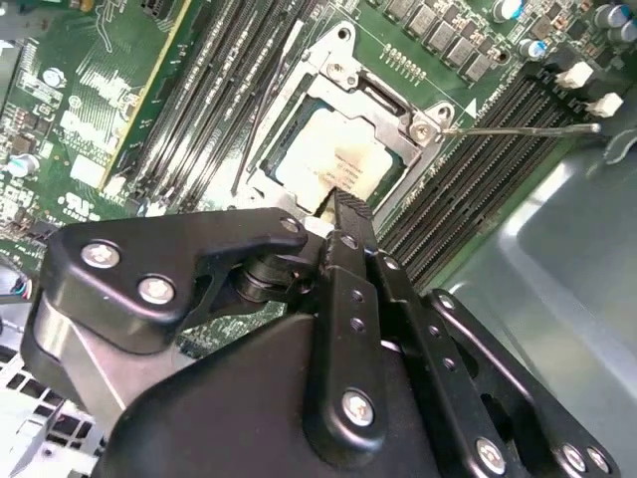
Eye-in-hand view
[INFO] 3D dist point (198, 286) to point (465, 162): 14.6 cm
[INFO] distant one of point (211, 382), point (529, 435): point (529, 435)
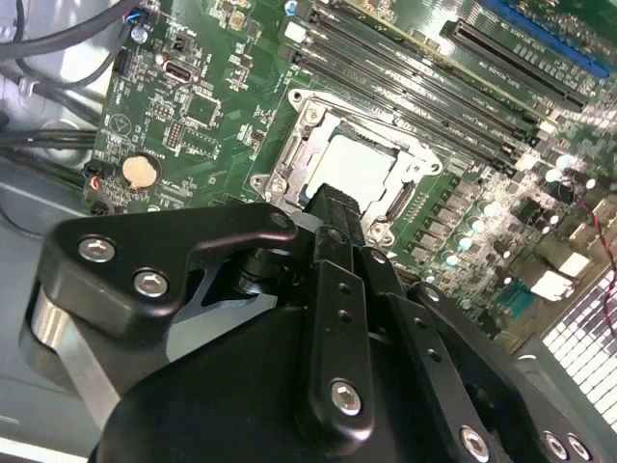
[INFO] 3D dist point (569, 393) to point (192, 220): 24.7 cm
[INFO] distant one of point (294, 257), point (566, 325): point (566, 325)
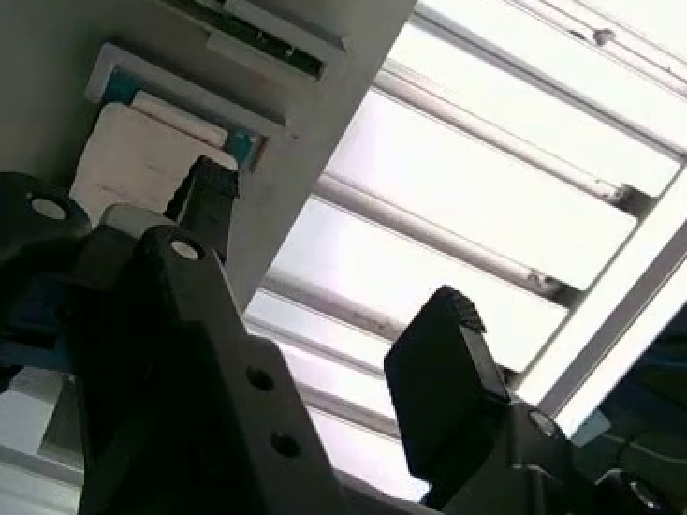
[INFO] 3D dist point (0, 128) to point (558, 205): 18.3 cm
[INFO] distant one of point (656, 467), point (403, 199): point (656, 467)
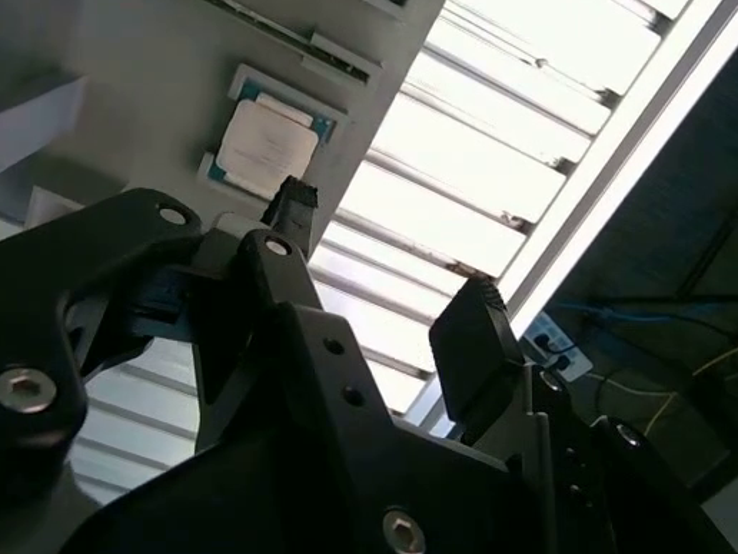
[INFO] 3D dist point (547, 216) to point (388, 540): 29.2 cm
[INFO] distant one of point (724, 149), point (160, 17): point (724, 149)
